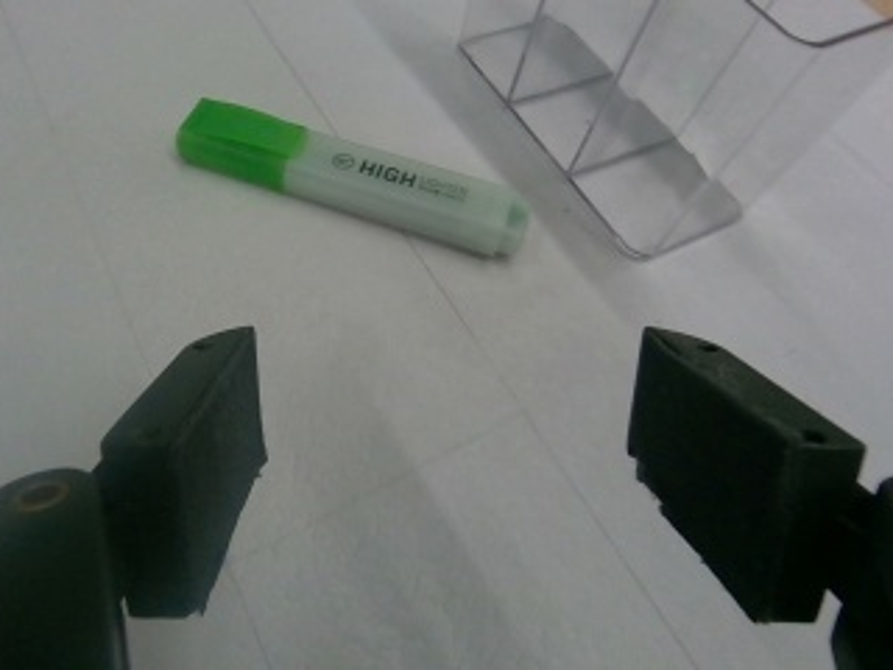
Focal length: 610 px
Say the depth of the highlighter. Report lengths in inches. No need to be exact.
Roughly 8 inches.
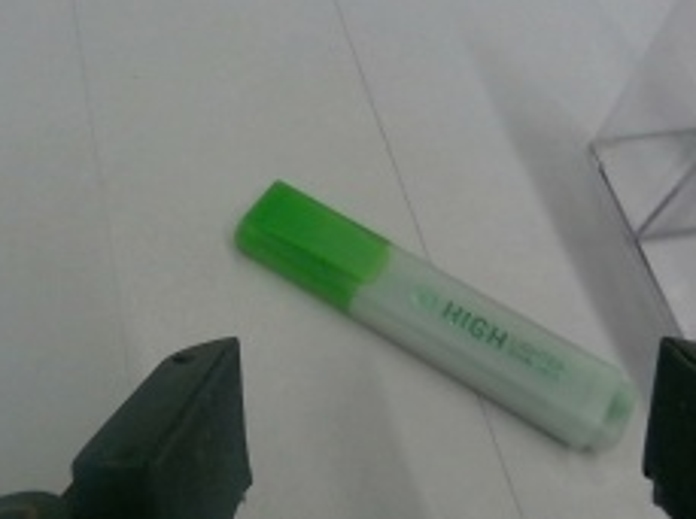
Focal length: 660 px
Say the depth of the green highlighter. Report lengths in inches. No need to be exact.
Roughly 7 inches.
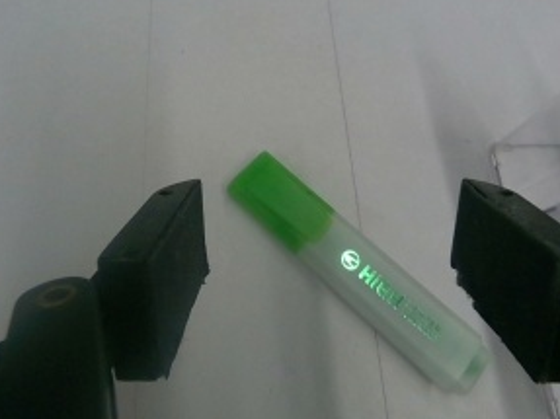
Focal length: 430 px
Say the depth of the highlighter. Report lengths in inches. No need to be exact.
Roughly 6 inches.
